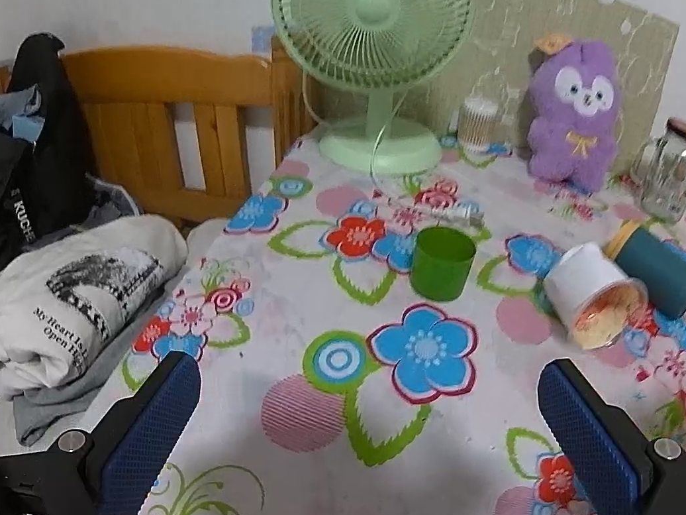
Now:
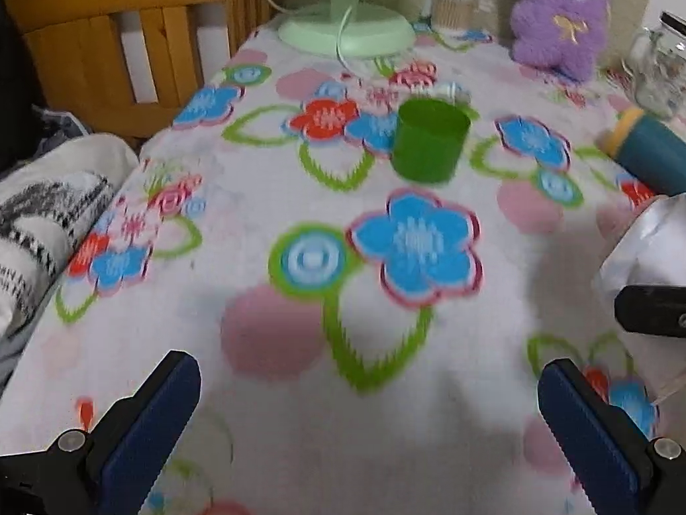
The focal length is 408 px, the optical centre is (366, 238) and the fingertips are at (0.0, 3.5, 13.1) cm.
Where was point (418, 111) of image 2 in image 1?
[432, 240]
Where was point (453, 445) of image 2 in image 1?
[438, 509]
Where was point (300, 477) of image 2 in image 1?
out of view
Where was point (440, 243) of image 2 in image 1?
[443, 352]
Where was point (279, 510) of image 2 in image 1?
out of view
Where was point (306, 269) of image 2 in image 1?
[333, 367]
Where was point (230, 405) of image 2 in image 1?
[264, 466]
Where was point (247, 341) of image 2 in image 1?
[282, 419]
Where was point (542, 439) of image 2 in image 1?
[510, 510]
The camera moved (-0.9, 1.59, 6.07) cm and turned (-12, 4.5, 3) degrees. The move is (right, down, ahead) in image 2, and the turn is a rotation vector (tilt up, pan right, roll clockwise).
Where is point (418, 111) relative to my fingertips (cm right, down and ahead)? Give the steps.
In image 1: (432, 240)
Lens distortion: too large to triangulate
Depth ~ 28.6 cm
Right of the camera ~ 3.8 cm
Down from the camera ~ -9.3 cm
From the fingertips = (right, down, depth) - fingertips = (3.8, -9.3, 28.6) - (0.0, 3.5, 13.1) = (3.8, -12.8, 15.5) cm
Is that point where the fingertips would close? no
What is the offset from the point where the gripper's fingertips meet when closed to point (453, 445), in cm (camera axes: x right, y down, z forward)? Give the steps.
In image 1: (438, 509)
Lens distortion: too large to triangulate
Depth ~ 17.0 cm
Right of the camera ~ 4.0 cm
Down from the camera ~ 9.6 cm
From the fingertips = (right, down, depth) - fingertips = (4.0, 9.6, 17.0) - (0.0, 3.5, 13.1) = (4.0, 6.1, 3.9) cm
Is that point where the fingertips would close? no
